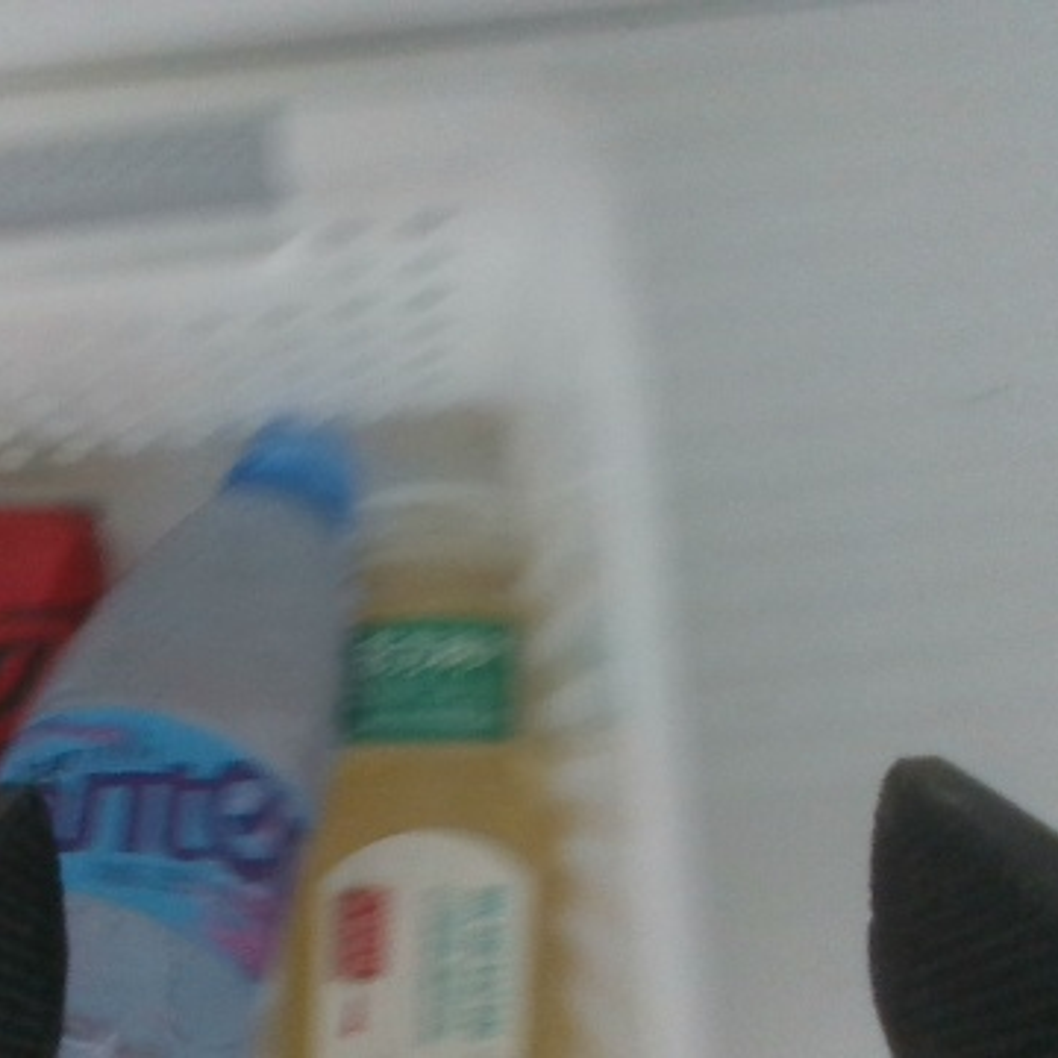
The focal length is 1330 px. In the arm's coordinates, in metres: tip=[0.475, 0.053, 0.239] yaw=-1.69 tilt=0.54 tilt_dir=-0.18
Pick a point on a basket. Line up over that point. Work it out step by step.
Basket: at (230, 307)
Going straight down, the gripper lands at: (423, 812)
Gap right in the picture ≈ -0.035 m
Gap up in the picture ≈ 0.099 m
Picture right, in the arm's axes = (cos(yaw), sin(yaw)) = (cos(-1.69), sin(-1.69)) = (-0.119, -0.993)
Picture up, in the arm's axes = (-sin(yaw), cos(yaw)) = (0.993, -0.119)
Move = gap right · picture right + gap up · picture up = -0.035 · (-0.119, -0.993) + 0.099 · (0.993, -0.119) = (0.102, 0.023) m
Goal = tip + move = (0.475, 0.053) + (0.102, 0.023) = (0.577, 0.076) m
Length of the move = √(0.102² + 0.023²) = 0.105 m
Lined up before moving (within 0.02 m)? 0.105 ≥ 0.02, so no
